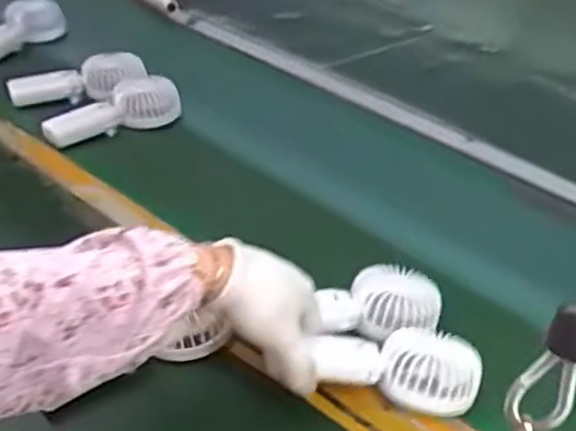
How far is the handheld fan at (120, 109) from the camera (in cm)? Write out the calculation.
Opposite edges: (40, 125), (179, 96)
True size ~ 18.8 cm
Size in pixels = sqrt((179 - 40)**2 + (125 - 96)**2) = 142 px
Focal length ~ 720 px
Depth = focal length * true size / size in pixels = 720 * 18.8 / 142 = 95.3 cm
